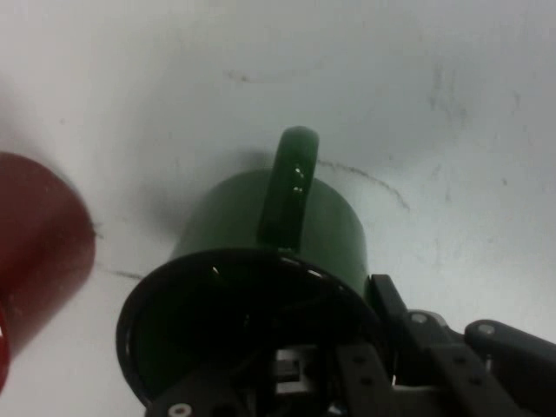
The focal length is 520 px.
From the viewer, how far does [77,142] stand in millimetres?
258

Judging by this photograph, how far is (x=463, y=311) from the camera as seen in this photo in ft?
0.89

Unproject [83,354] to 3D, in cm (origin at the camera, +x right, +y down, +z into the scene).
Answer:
(-11.0, 8.4, 30.1)

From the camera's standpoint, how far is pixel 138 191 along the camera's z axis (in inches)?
10.37

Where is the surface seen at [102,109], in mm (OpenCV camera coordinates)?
(-83, -47, 250)

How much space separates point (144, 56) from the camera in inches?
9.46

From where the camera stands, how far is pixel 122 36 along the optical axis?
0.24 meters

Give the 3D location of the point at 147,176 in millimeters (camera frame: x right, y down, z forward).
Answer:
(-65, -15, 260)

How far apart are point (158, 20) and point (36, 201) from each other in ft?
0.32

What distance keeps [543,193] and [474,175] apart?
1.29 inches

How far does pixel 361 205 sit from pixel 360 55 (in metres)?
0.07

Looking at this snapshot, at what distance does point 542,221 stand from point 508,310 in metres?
0.05

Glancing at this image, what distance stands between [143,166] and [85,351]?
0.12m

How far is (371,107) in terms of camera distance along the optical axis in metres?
0.24

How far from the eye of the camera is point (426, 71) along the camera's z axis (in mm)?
232

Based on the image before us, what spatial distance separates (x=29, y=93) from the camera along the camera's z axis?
0.25 m

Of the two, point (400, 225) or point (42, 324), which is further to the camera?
point (400, 225)

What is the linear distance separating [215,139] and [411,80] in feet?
0.31

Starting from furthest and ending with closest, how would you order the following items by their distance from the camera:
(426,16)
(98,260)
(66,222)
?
(98,260), (66,222), (426,16)

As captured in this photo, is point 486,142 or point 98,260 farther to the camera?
point 98,260

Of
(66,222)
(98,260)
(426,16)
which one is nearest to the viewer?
(426,16)

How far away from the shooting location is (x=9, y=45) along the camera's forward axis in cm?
24.4
